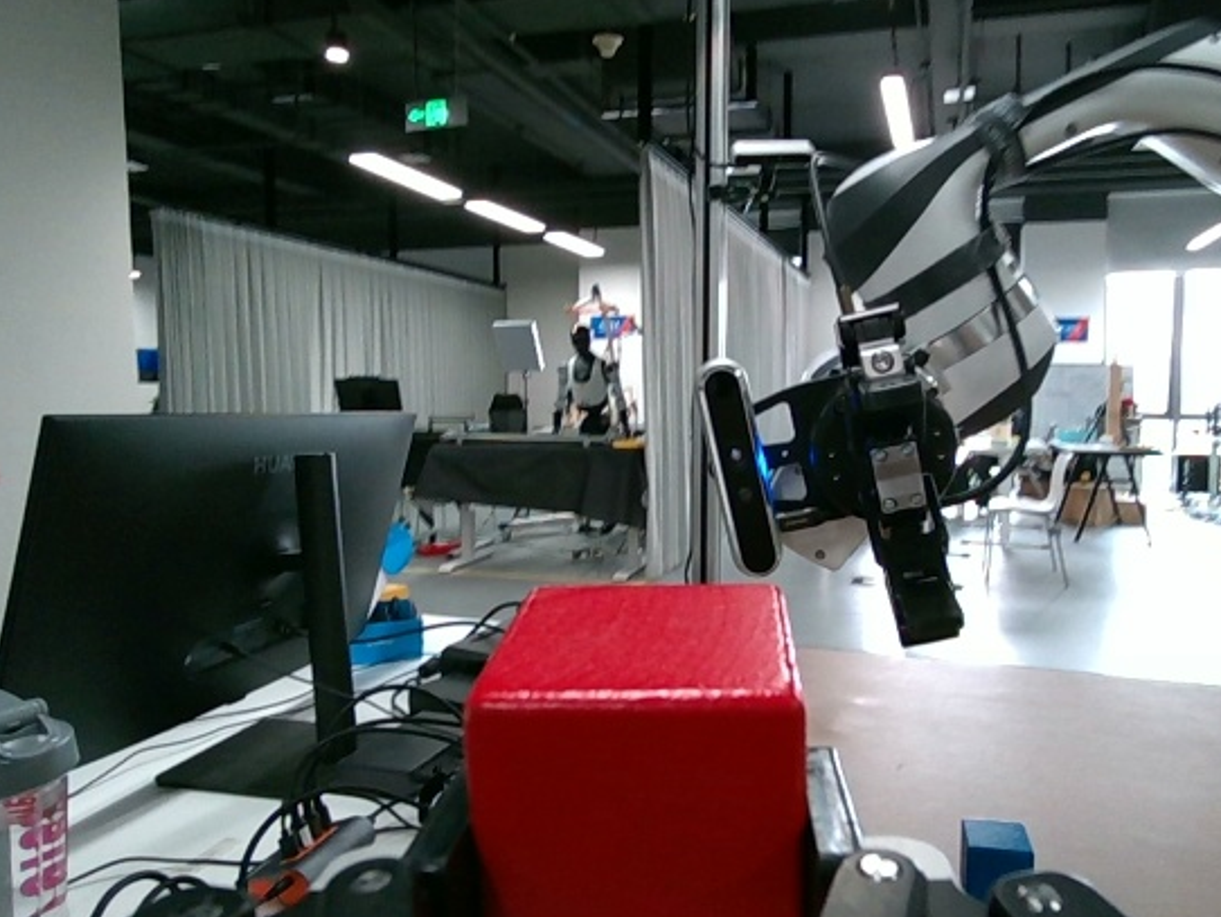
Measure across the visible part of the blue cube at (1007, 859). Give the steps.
Physical size ≈ 5.3 cm
Edge pixels: (960, 859), (1035, 859)
Size in pixels = 1035 - 960 = 75 px
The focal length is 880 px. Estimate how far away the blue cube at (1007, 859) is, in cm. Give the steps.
Distance = focal length * physical size / size in pixels = 880 * 5.3 / 75 = 62.2 cm
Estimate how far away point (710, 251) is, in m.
1.309
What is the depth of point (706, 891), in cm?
12.8
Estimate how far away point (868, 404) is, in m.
0.388
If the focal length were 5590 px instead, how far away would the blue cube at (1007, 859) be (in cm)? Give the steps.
Distance = focal length * physical size / size in pixels = 5590 * 5.3 / 75 = 395.0 cm
